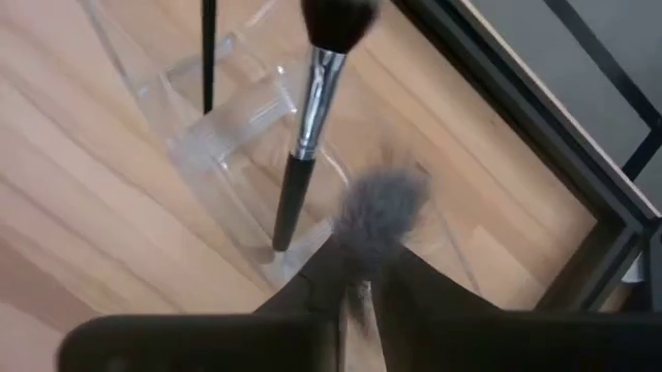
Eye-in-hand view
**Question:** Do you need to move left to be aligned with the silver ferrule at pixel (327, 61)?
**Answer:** yes

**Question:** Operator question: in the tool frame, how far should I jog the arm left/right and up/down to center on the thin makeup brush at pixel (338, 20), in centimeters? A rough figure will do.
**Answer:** The alignment correction needed for the thin makeup brush at pixel (338, 20) in the gripper's own frame is 1 centimeter left and 7 centimeters up.

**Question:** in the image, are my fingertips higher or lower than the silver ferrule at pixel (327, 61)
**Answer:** The fingertips are lower in the image.

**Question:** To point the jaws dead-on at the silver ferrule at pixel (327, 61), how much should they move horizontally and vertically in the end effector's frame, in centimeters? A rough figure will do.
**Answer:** In the tool frame, pointing the fingers straight at the silver ferrule at pixel (327, 61) calls for a shift of 1 centimeter left and 6 centimeters up.

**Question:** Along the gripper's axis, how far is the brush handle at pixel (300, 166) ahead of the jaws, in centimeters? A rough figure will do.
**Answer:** The brush handle at pixel (300, 166) is 4 centimeters ahead.

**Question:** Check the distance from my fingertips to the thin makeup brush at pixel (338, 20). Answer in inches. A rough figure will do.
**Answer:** 3 inches in a straight line.

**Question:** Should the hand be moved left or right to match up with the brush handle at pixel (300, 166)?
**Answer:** I'm going with left.

